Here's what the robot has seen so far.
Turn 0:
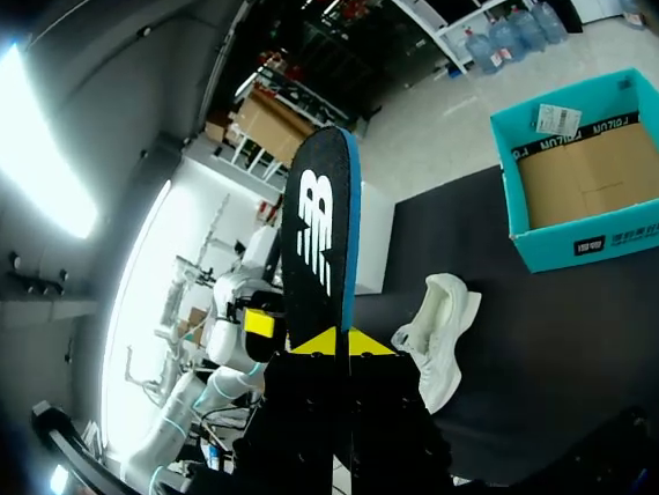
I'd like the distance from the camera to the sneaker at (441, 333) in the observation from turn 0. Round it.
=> Around 0.4 meters.
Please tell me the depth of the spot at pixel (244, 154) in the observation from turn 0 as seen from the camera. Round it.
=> Around 4.8 meters.
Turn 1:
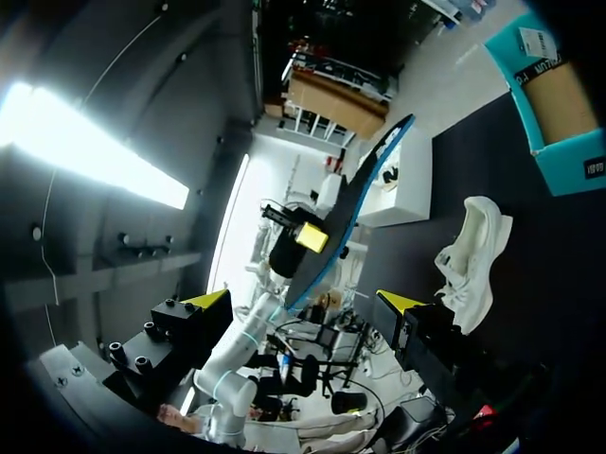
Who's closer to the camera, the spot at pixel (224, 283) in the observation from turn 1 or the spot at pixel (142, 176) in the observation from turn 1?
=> The spot at pixel (142, 176) in the observation from turn 1.
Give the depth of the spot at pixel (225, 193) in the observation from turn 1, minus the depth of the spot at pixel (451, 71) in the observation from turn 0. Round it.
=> 2.8 meters.
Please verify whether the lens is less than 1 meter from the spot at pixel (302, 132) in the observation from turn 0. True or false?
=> False.
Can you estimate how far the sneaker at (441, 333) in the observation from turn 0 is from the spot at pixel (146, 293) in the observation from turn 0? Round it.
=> Around 5.0 meters.
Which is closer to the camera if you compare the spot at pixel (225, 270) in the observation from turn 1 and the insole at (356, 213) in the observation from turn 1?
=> The insole at (356, 213) in the observation from turn 1.
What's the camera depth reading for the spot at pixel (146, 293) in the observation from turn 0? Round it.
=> Around 3.6 meters.
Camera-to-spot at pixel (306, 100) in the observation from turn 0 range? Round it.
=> Around 3.1 meters.
